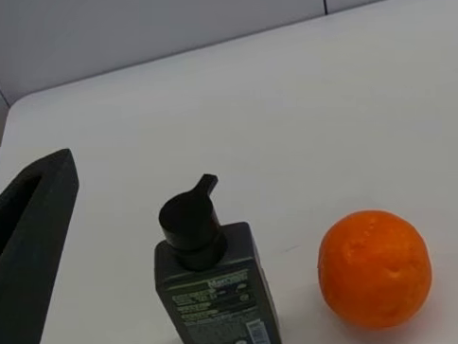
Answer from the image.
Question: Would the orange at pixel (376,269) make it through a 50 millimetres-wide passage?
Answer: no

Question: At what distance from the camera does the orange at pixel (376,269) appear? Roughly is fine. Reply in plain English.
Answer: Seen from the camera, the orange at pixel (376,269) lies at a depth of 38 centimetres.

